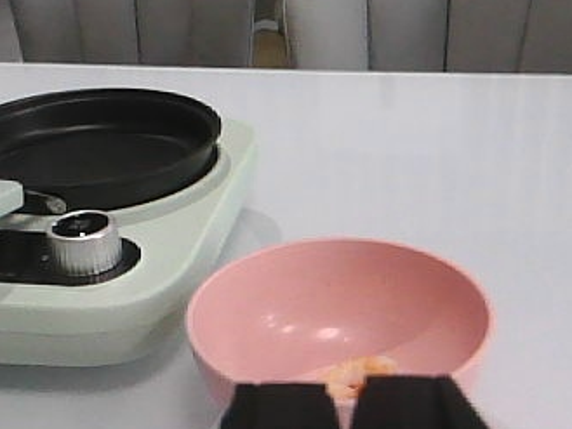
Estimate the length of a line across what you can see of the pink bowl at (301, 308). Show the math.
Real size ≈ 13.1 cm
Opposite edges: (186, 325), (488, 308)
Size in the image = √((488 − 186)² + (325 − 308)²) = 302 px
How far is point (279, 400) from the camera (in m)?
0.108
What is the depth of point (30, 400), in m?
0.411
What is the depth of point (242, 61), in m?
1.737
